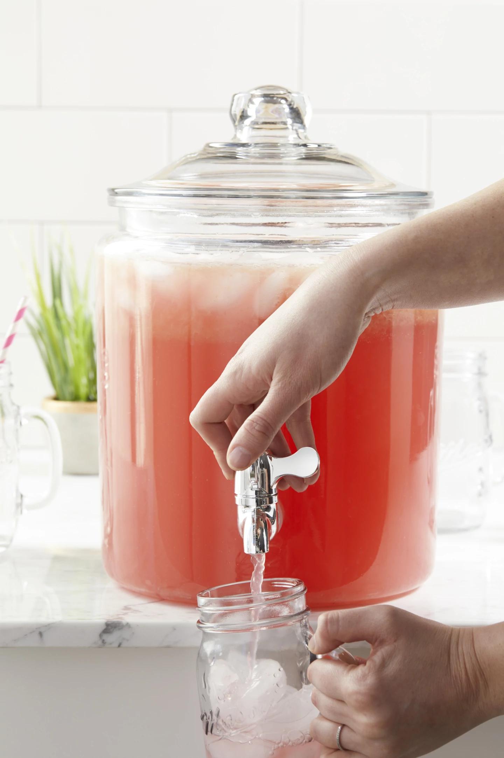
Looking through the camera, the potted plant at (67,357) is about 114.3cm away.
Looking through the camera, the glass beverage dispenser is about 78.7cm away.
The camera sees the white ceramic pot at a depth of 109.9cm.
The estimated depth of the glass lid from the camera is 81.4cm.
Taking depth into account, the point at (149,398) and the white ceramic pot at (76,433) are 30.5cm apart.
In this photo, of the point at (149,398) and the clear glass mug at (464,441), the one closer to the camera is the point at (149,398).
